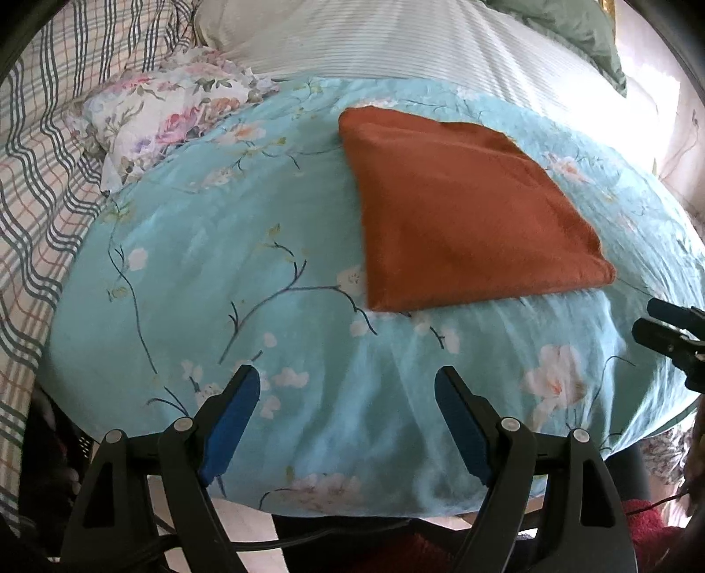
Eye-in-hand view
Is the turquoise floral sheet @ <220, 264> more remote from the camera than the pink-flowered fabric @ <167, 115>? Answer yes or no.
no
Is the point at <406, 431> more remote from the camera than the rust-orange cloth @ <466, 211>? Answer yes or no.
no
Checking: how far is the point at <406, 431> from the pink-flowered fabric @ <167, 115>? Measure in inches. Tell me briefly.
The point at <406, 431> and the pink-flowered fabric @ <167, 115> sit about 22.4 inches from each other.
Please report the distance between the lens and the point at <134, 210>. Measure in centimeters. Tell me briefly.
The distance from the camera to the point at <134, 210> is 26.5 centimeters.
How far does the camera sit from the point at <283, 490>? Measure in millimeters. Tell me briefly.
The camera sees the point at <283, 490> at a depth of 125 millimeters.
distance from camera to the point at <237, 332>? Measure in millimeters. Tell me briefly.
Seen from the camera, the point at <237, 332> lies at a depth of 164 millimeters.
